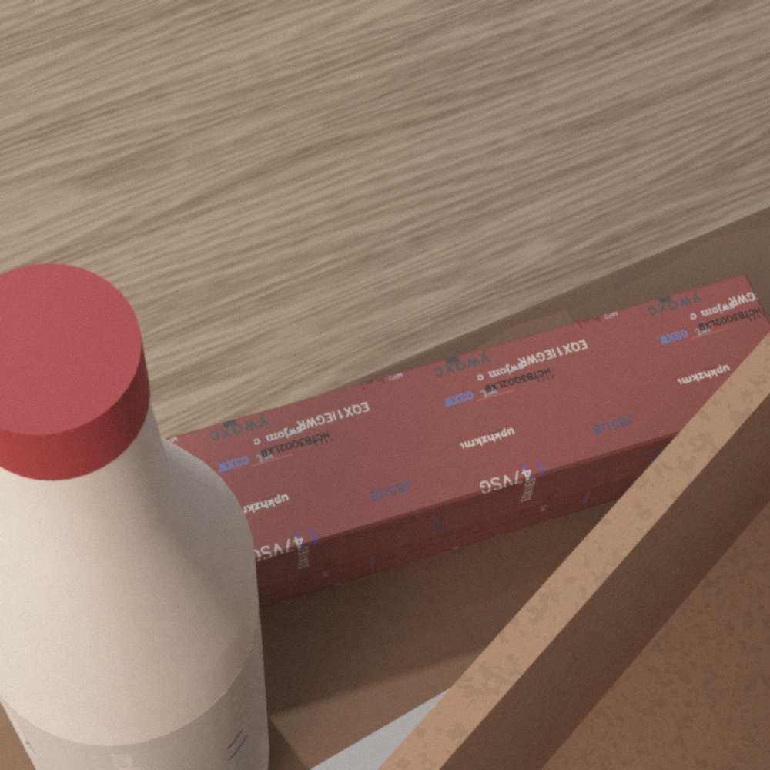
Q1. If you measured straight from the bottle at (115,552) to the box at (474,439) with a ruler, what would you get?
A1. Somewhere around 7.4 inches.

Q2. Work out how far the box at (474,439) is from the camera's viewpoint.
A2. It's roughly 19.0 inches from the lens.

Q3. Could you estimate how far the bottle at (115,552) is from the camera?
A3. Depth: 12.2 inches.

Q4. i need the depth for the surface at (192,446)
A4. Estimated at 18.8 inches.

